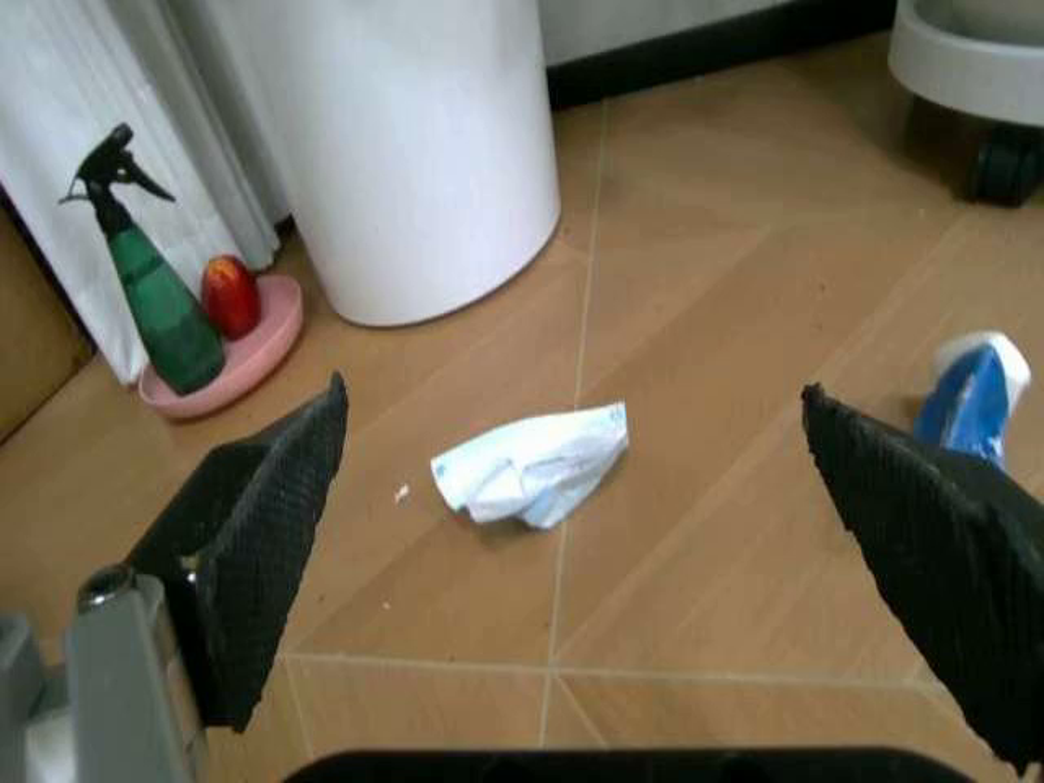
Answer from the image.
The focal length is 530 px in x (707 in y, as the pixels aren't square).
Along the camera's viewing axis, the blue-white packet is 32.3 centimeters out.
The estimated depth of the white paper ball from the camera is 42.4 centimeters.
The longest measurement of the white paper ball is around 14.4 centimeters.
